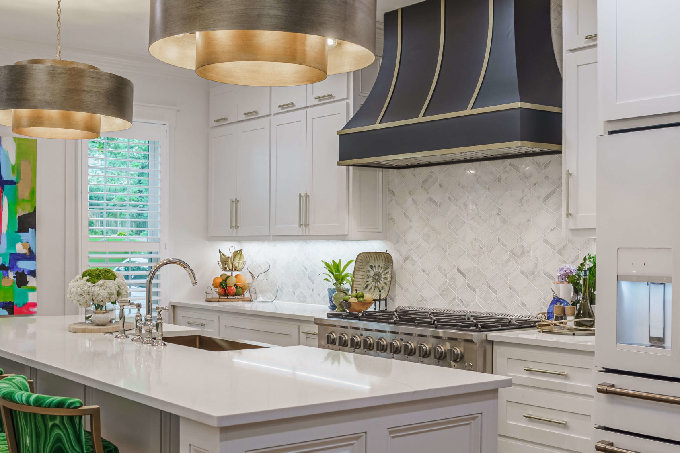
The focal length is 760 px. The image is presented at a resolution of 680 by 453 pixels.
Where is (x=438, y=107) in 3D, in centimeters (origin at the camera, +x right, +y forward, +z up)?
(53, 419, 64)

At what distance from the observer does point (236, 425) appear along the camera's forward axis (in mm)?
1760

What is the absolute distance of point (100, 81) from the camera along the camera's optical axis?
3.34 meters

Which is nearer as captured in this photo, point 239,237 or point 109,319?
point 109,319

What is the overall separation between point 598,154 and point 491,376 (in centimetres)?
116

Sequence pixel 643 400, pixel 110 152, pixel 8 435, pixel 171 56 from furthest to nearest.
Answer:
pixel 110 152
pixel 643 400
pixel 171 56
pixel 8 435

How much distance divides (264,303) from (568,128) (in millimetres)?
2837

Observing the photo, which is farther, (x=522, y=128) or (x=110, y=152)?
(x=110, y=152)

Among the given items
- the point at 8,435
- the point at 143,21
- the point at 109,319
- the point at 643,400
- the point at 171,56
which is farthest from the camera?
the point at 143,21

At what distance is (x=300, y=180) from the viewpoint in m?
5.30

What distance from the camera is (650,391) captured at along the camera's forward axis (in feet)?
9.36

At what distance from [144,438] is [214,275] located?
3839 millimetres

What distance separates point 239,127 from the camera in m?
5.98

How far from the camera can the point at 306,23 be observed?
2049mm

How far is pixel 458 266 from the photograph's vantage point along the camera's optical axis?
15.4ft

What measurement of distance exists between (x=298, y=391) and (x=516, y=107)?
2.20 meters

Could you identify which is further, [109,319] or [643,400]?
[109,319]

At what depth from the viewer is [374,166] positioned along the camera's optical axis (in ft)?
16.1

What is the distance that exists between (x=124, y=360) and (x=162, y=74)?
3933 millimetres

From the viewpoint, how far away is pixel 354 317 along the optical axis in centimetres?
437

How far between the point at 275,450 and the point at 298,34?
46.6 inches

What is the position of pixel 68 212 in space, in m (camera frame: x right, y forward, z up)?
(-2.03, 5.64, 0.10)

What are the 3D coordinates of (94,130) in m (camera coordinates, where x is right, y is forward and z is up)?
(-1.19, 3.66, 0.46)
